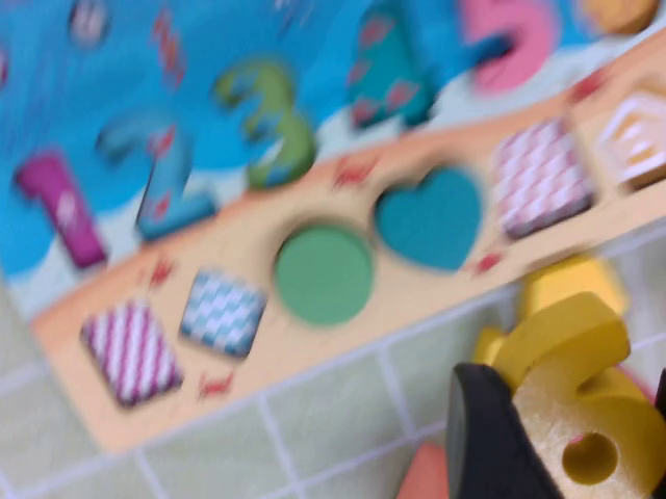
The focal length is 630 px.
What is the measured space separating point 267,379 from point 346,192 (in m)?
0.072

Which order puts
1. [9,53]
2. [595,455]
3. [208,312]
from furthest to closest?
[208,312]
[9,53]
[595,455]

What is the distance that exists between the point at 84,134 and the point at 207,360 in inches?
3.31

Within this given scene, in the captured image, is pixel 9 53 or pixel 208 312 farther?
pixel 208 312

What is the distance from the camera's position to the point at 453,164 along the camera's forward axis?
0.693 feet

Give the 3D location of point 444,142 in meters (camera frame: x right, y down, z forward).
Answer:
(0.036, -0.038, 0.210)

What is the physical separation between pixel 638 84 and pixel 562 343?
14.9 centimetres

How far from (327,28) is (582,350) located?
13.7 cm

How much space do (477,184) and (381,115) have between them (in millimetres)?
39

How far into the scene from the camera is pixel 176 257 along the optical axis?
8.25 inches

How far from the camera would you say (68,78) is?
19.5 cm

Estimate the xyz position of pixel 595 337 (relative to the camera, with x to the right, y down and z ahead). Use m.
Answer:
(0.041, 0.013, 0.100)

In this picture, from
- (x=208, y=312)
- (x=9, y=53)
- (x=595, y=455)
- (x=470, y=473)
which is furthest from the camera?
(x=208, y=312)

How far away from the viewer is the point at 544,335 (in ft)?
0.344

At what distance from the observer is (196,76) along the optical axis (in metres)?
0.198

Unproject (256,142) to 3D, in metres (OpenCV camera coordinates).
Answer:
(-0.025, -0.036, 0.204)

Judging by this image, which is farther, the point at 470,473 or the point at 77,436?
the point at 77,436

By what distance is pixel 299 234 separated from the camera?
20.9 centimetres

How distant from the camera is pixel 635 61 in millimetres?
212

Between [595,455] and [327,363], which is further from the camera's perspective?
[327,363]

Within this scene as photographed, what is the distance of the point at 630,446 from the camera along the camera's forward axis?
10.7cm

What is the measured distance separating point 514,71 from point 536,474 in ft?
0.517

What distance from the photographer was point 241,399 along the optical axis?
0.757 ft
